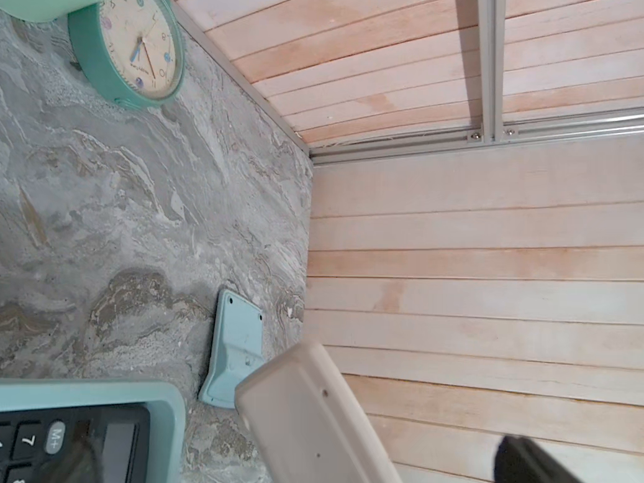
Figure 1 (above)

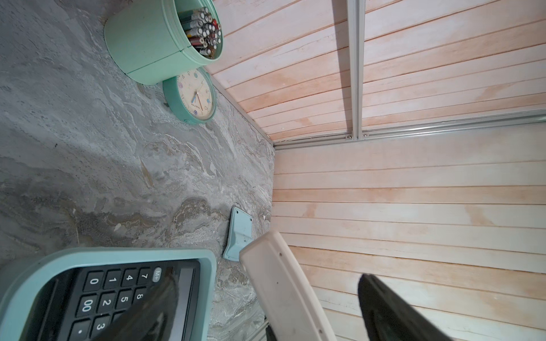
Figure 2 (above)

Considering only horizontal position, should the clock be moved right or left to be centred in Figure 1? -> Right
